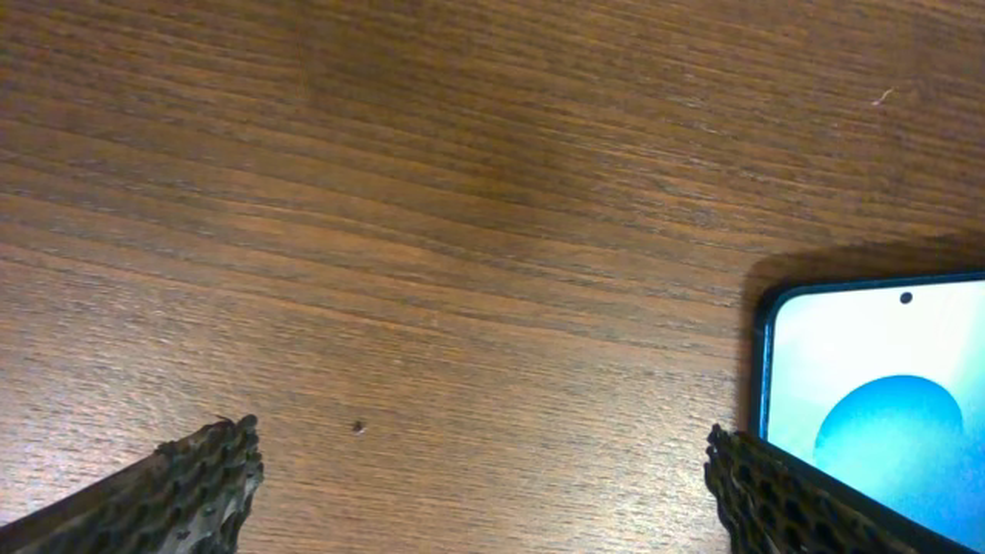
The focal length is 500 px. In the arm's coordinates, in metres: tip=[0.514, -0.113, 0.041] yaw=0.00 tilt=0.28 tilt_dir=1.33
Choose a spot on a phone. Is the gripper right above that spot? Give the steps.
Phone: at (867, 402)
Spot straight below the gripper: (479, 365)
Error right in the image ≈ 0.111 m
Error up in the image ≈ -0.010 m
Image right, in the arm's axes = (cos(yaw), sin(yaw)) = (cos(0.00), sin(0.00)) = (1.000, 0.000)
Image up, in the arm's axes = (-sin(yaw), cos(yaw)) = (0.000, 1.000)
Move = error right * image right + error up * image up = 0.111 * (1.000, 0.000) + (-0.010) * (0.000, 1.000) = (0.111, -0.010) m
Goal = tip + move = (0.514, -0.113) + (0.111, -0.010) = (0.625, -0.123) m
Length of the move = sqrt(0.111^2 + (-0.010)^2) = 0.111 m
Lined up (within 0.02 m)? 0.111 >= 0.02, so no
